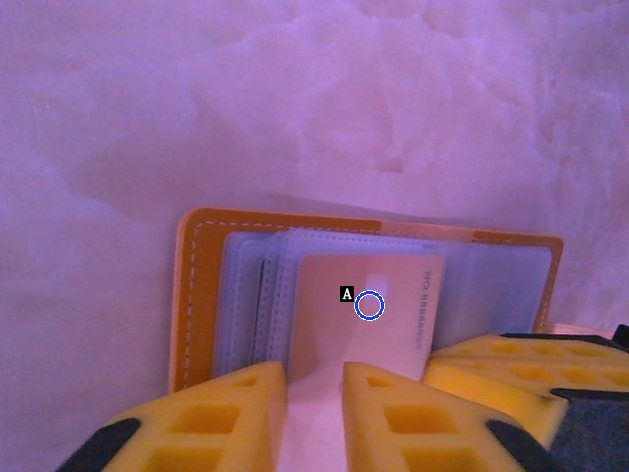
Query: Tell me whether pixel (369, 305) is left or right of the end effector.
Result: Right.
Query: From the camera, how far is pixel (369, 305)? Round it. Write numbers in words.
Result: Ten centimetres.
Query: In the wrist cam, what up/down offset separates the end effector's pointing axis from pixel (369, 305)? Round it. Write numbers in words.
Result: One centimetre up.
